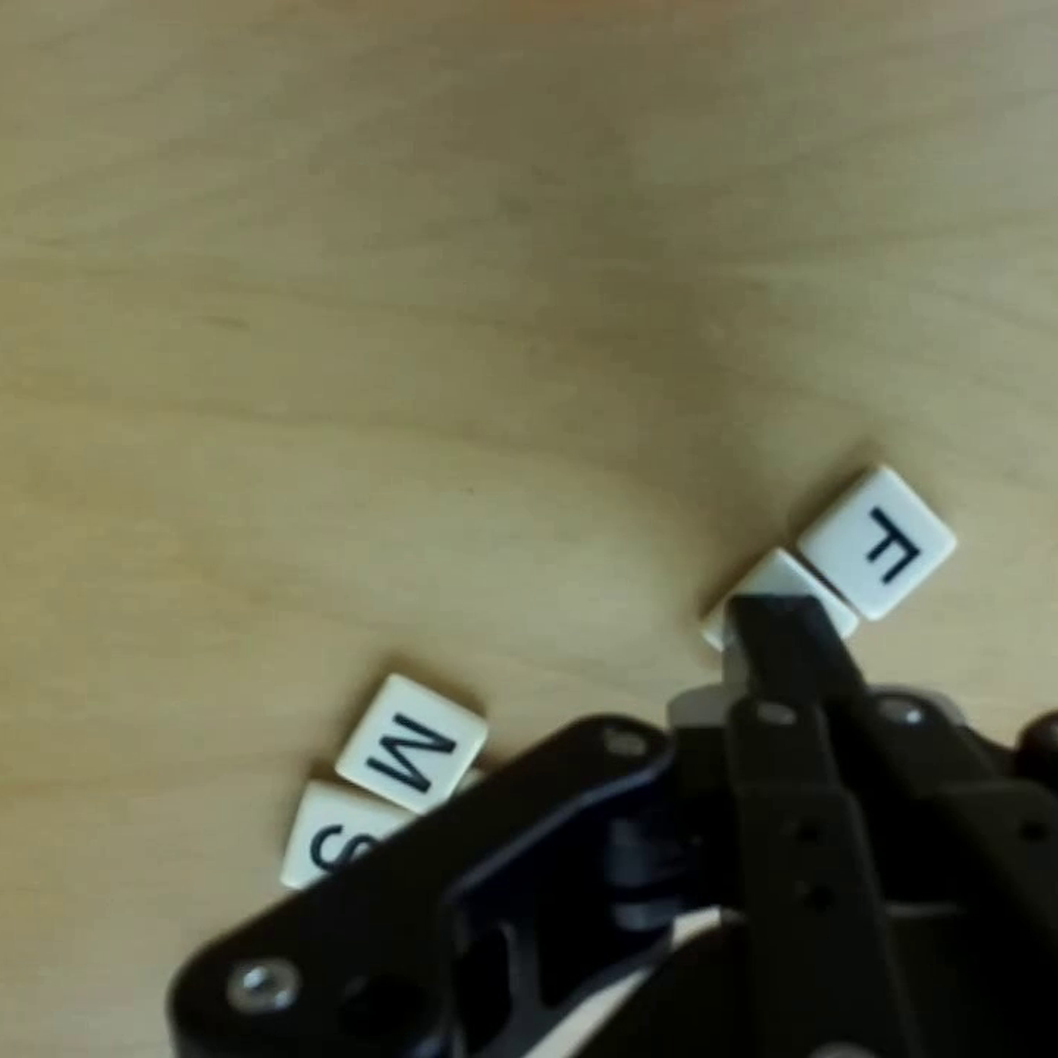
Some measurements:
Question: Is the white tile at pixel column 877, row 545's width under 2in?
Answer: Yep

